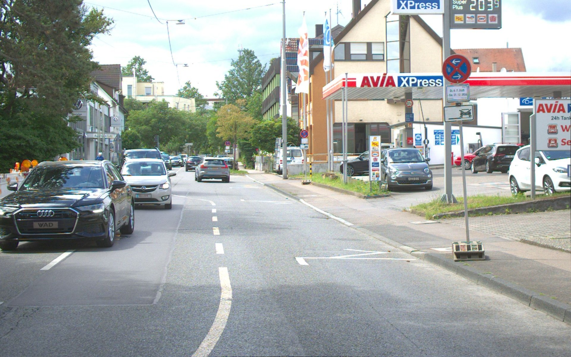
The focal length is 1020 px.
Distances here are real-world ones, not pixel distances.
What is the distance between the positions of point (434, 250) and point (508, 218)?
276 inches

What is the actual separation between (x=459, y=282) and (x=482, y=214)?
11.1 m

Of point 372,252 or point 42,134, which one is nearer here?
point 372,252

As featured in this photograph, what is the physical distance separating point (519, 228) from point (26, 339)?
44.8 ft

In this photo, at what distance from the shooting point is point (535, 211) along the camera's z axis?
24.2 meters

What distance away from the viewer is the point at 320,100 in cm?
7402

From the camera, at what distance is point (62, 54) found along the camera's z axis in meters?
44.5

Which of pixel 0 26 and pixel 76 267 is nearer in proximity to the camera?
pixel 76 267

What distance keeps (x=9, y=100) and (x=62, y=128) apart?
6121 millimetres

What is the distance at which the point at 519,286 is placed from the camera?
37.9 feet

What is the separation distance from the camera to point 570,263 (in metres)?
13.7

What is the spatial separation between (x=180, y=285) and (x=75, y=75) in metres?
41.4

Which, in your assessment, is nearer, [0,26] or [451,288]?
[451,288]

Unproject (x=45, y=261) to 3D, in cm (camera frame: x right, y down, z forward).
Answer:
(-341, 123, 1462)

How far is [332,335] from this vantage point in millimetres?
8694

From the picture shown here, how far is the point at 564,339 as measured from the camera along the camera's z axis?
8.82m

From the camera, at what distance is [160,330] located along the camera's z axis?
885 cm

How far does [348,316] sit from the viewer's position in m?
9.84

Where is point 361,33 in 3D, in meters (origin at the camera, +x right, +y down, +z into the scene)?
(5.68, -10.22, 74.24)

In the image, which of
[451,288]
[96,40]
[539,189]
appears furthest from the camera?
[96,40]

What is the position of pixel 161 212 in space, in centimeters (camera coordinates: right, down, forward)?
(-323, 98, 2695)

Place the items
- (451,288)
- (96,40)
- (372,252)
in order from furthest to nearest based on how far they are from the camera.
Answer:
(96,40), (372,252), (451,288)

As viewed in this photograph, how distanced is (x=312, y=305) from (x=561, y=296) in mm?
2655
